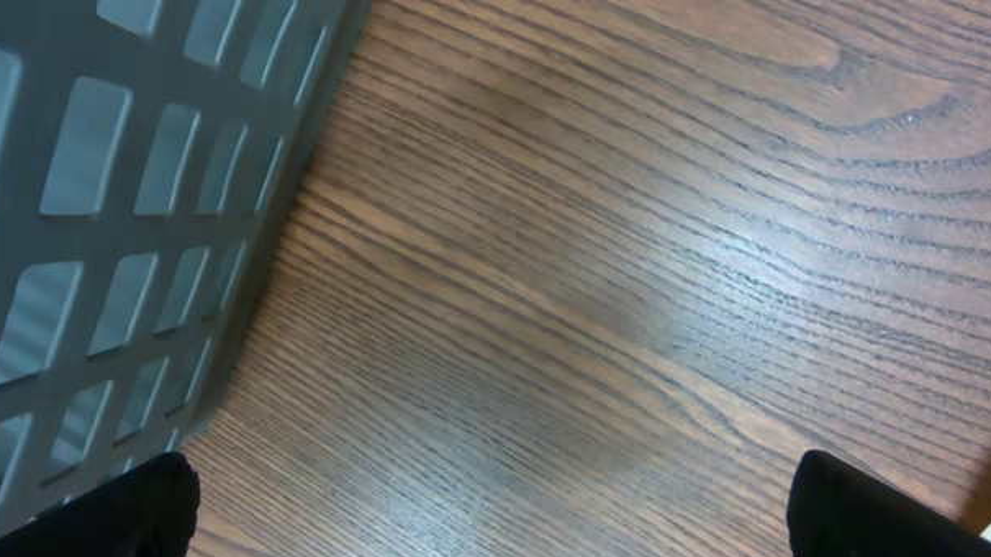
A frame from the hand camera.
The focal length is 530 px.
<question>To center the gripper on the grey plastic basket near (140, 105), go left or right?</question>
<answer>left</answer>
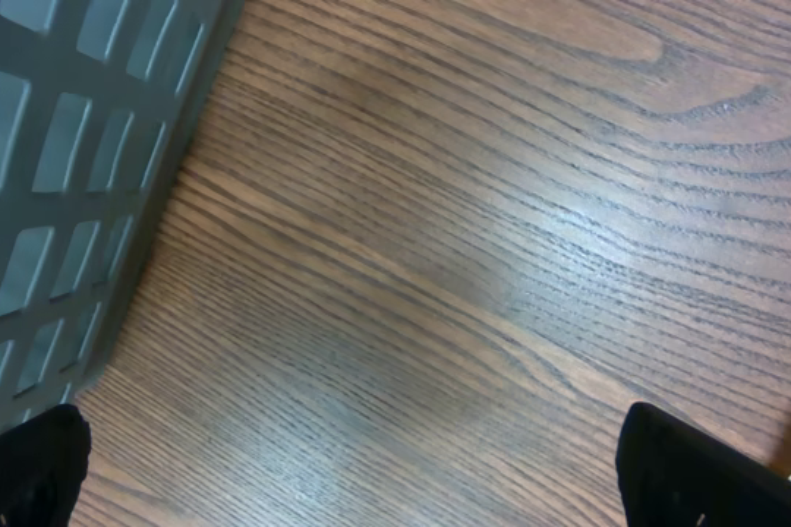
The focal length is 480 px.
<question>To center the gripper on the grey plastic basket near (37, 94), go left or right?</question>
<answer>left</answer>
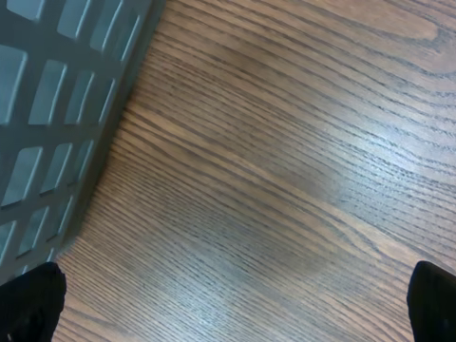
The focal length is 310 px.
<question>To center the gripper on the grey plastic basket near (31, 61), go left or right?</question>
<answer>left</answer>
